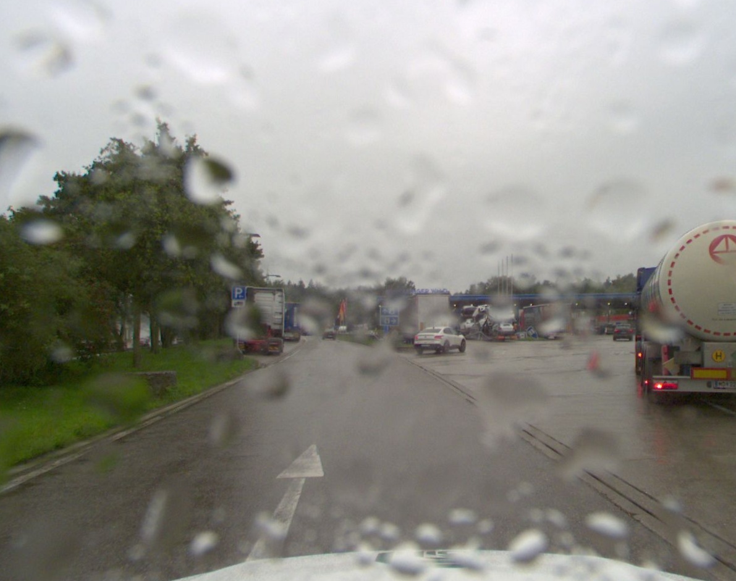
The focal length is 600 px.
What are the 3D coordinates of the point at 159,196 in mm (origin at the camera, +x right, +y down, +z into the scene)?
(-6752, -3026, 20642)

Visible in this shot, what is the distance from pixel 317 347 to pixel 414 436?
182 feet

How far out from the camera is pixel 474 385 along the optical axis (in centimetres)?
1531

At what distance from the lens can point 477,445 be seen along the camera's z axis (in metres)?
7.56

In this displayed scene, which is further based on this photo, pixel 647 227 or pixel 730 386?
pixel 647 227

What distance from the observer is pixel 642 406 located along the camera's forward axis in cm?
964

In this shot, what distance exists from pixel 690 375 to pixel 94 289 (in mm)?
14806

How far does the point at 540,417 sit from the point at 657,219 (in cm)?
380

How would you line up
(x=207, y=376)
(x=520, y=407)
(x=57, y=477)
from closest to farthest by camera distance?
(x=57, y=477) → (x=520, y=407) → (x=207, y=376)

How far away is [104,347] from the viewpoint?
698 inches

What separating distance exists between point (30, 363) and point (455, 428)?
5.50 metres

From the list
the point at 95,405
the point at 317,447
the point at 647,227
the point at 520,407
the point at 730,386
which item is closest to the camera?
the point at 317,447

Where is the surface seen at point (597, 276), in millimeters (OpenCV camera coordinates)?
(4124, -237, 10356)

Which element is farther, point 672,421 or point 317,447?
point 672,421

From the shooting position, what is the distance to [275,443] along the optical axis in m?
8.11

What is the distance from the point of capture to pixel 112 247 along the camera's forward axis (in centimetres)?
1943

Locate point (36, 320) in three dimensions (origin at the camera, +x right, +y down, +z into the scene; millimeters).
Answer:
(-3334, 324, 6405)

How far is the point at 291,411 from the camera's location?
1127 cm

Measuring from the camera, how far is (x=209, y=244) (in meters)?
21.4

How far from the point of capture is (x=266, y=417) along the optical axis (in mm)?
10579

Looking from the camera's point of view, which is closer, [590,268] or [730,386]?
[730,386]

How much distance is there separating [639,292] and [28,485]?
916cm

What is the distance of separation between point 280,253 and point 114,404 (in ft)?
50.5
